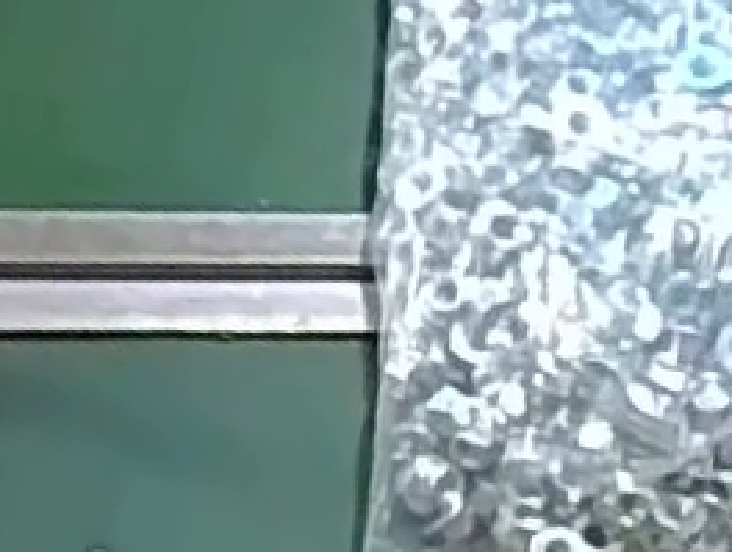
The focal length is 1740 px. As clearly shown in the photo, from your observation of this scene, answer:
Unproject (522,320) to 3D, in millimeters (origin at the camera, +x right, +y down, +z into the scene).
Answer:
(43, 12, 478)

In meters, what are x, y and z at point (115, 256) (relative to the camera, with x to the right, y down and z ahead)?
(-0.076, -0.006, 0.529)

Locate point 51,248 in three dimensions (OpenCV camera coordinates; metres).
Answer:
(-0.094, -0.008, 0.525)

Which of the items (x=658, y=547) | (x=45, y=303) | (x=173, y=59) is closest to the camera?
(x=658, y=547)

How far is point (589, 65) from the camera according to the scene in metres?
0.513

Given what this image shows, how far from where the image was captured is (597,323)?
1.541 feet

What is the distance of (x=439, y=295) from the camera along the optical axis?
1.605ft

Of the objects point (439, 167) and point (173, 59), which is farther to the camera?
point (173, 59)

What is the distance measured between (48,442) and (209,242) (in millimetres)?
77

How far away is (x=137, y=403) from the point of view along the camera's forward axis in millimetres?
520

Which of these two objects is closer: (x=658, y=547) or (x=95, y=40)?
(x=658, y=547)

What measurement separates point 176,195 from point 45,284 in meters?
0.058

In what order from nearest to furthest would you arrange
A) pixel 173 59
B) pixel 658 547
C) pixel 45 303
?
pixel 658 547 < pixel 45 303 < pixel 173 59

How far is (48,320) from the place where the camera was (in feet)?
1.715

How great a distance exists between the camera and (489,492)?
47.9cm

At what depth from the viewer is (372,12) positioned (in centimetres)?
57.4

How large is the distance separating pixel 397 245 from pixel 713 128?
96mm

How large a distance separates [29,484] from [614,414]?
0.568ft

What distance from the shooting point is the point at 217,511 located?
0.510 metres

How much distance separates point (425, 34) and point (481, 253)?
0.291 feet

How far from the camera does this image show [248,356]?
52.0 cm

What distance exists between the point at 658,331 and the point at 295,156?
148 mm

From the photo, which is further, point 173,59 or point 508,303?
point 173,59
